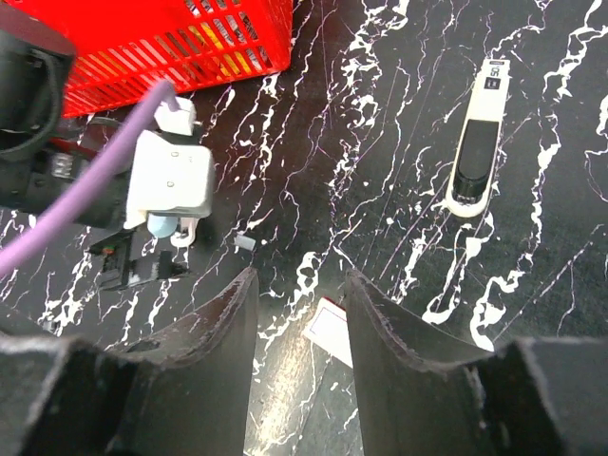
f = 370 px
(1) I want the one farther from the camera, the surface at (451, 207) or the surface at (295, 39).
Solution: surface at (295, 39)
(2) If I'm looking through this camera, how far away is the surface at (53, 258)? Use centimeters. Digits only.
Solution: 50.4
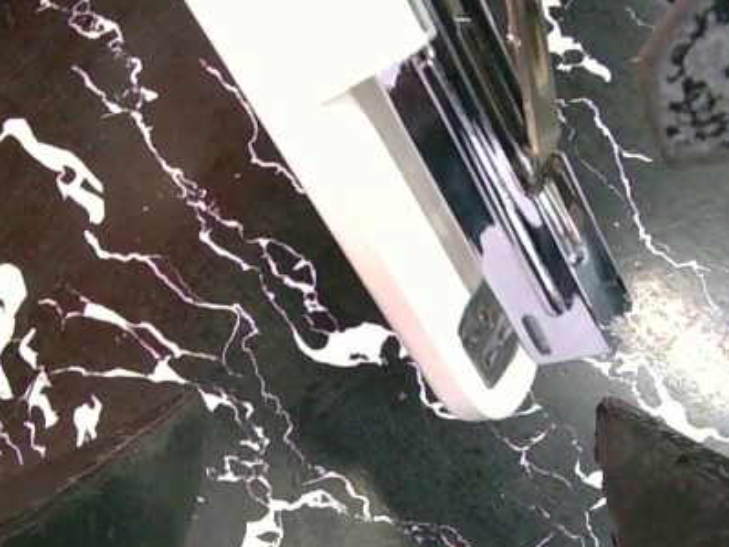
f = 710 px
(3) I want the one farther from the camera, the surface at (327, 432) or the surface at (258, 81).
Solution: surface at (327, 432)
(4) If I'm looking through this camera, how far away is the surface at (514, 476)? Use centimeters. Digits only.
Solution: 24.2
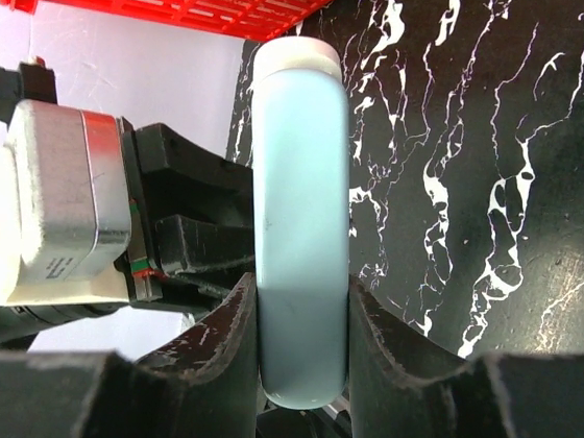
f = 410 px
(5) I want the one farther from the camera, the surface at (246, 93) or the surface at (175, 16).
Solution: surface at (246, 93)
(6) If I'm looking through this camera, how far away is the surface at (204, 275)? Use centimeters. Digits only.
Solution: 17.6
